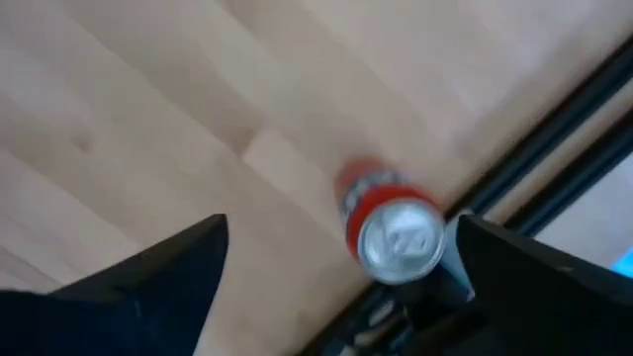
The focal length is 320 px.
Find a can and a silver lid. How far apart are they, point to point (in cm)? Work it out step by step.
Can: at (390, 212), depth ≈ 19.8 cm
Silver lid: at (401, 238), depth ≈ 20.1 cm
Offset in the image plane ≈ 1.9 cm
Depth offset = 20.1 − 19.8 = 0.3 cm
Straight-line distance = √(offset in the image plane² + depth offset²) = √(1.9² + 0.3²) = 1.9 cm
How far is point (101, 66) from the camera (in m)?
0.29
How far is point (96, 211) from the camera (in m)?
0.33
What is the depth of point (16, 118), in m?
0.30
